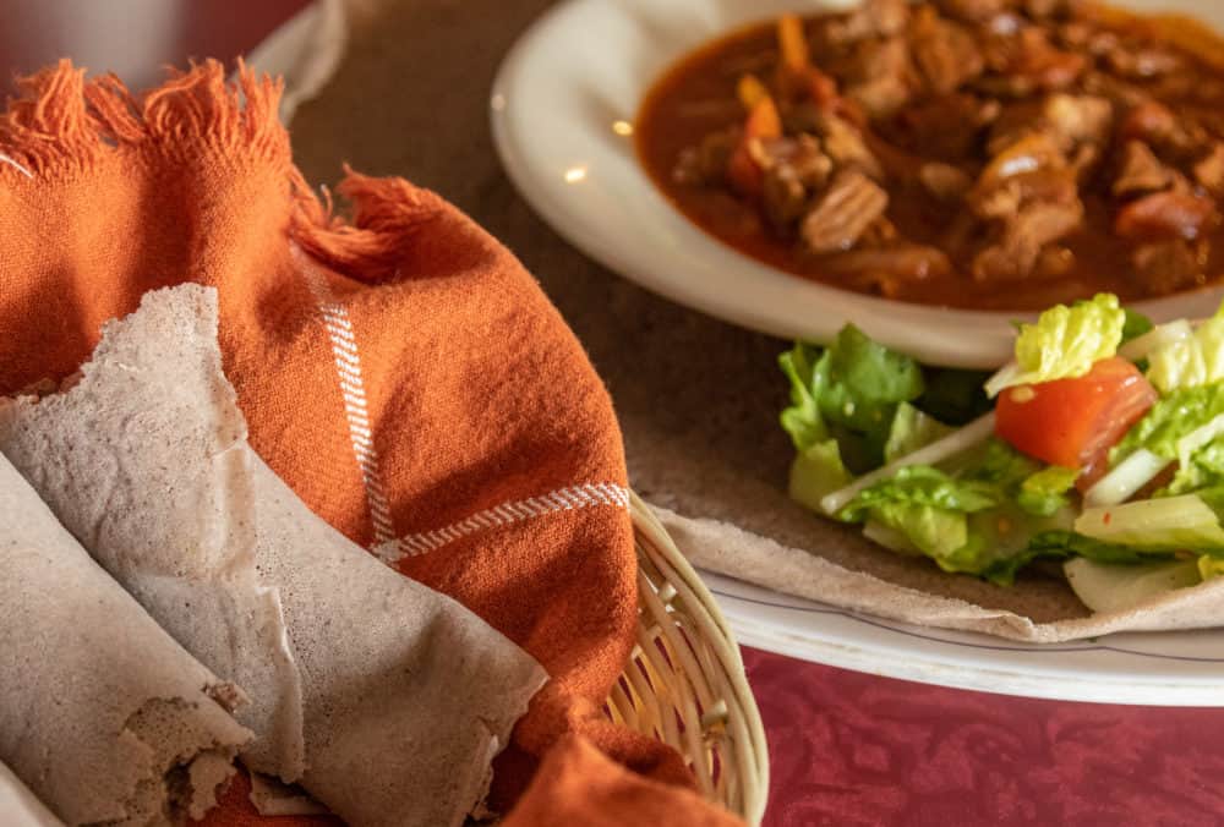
camera to the chopped tomato wedge near (1075, 415) longer than camera to the spot at pixel (934, 113)?
A. Yes
B. No
Answer: B
camera to the romaine lettuce leaf near (923, 508) longer than camera to the spot at pixel (553, 53)?
A. Yes
B. No
Answer: B
depth of the spot at pixel (1074, 425)
A. 14 cm
B. 53 cm
C. 28 cm
Answer: B
What distance is the spot at pixel (1052, 536) from the camera at?
A. 54 cm
B. 29 cm
Answer: A
Compute the norm of the vector from the chopped tomato wedge near (1075, 415) to the romaine lettuce leaf near (923, 508).
A. 3 cm
B. 2 cm
C. 4 cm
Answer: C
Estimate the distance that separates the spot at pixel (1052, 536) and the spot at pixel (553, 53).
A. 18 cm
B. 12 cm
C. 25 cm
D. 36 cm
Answer: C
